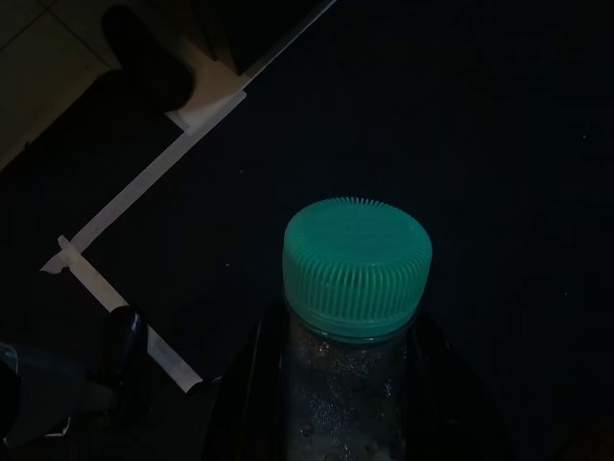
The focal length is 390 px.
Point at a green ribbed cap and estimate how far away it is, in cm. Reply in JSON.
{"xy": [357, 254], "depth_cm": 6.6}
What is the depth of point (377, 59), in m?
0.69
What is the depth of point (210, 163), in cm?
67.1
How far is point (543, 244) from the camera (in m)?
0.63
